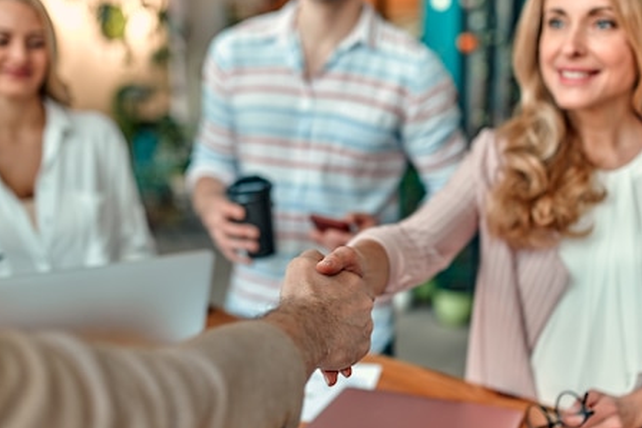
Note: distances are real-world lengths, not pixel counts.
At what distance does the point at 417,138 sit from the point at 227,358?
1.76m

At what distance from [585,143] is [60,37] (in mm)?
6478

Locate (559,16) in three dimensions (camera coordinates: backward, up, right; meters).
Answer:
(-1.88, 0.45, 0.55)

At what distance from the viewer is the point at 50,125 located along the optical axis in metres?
2.54

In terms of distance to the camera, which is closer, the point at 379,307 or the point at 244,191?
the point at 244,191

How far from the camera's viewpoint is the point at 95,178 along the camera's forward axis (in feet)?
8.51

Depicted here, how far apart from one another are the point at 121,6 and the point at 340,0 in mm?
4616

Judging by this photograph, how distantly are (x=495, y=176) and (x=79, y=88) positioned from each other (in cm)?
635

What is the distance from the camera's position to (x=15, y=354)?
2.35ft

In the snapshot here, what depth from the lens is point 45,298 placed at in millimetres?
1547

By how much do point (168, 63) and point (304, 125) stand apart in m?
4.87

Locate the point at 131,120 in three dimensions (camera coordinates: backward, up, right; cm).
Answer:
(-698, 79, -161)

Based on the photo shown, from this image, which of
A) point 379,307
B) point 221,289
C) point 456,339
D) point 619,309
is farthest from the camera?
point 221,289

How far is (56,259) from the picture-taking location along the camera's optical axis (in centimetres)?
246

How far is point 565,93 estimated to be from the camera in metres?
1.85

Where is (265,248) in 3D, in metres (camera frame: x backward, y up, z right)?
(-2.03, -0.09, -0.14)

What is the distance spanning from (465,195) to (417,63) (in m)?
0.68

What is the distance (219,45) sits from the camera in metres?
2.74

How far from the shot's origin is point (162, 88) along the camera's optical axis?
7456 mm

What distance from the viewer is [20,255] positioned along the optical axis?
7.91 feet

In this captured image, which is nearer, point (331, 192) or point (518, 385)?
point (518, 385)

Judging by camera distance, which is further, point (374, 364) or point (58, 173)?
point (58, 173)

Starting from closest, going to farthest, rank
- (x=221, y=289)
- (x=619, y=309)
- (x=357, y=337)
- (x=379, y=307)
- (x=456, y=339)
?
(x=357, y=337) → (x=619, y=309) → (x=379, y=307) → (x=456, y=339) → (x=221, y=289)
